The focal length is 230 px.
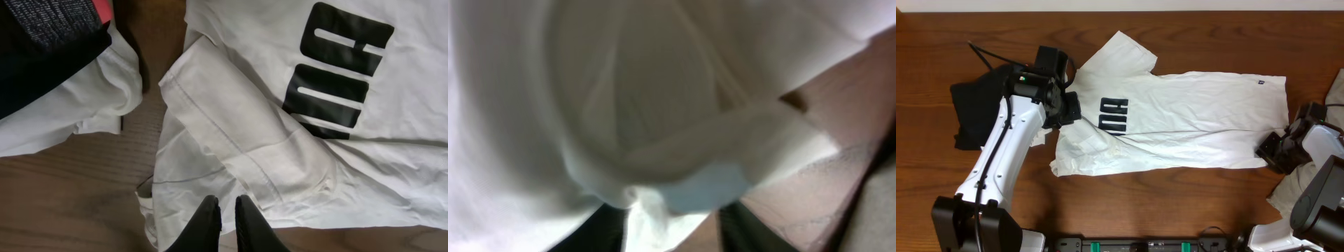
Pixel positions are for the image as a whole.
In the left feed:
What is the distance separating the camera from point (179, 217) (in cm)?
23.6

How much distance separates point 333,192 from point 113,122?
0.243m

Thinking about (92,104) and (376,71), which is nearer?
(92,104)

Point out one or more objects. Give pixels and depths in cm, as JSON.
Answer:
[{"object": "folded-in sleeve", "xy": [233, 132], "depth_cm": 22.7}]

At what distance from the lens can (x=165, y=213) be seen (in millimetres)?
237

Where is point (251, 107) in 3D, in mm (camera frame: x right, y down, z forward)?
(26, -17, 222)

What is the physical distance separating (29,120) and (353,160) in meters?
0.298

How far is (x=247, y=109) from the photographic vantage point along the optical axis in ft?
0.728

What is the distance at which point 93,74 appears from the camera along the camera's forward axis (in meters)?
0.178

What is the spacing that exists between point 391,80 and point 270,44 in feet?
0.444

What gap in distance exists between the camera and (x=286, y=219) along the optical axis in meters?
0.266

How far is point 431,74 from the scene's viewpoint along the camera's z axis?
0.788 feet

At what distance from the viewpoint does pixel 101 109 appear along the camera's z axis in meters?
0.184

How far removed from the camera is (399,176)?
0.876 feet

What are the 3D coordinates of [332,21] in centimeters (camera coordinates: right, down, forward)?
(10.3, -9.9, 21.7)

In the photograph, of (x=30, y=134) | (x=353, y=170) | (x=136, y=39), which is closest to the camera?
(x=30, y=134)

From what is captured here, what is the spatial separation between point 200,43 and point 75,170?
17.9 cm

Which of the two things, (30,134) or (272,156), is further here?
(272,156)
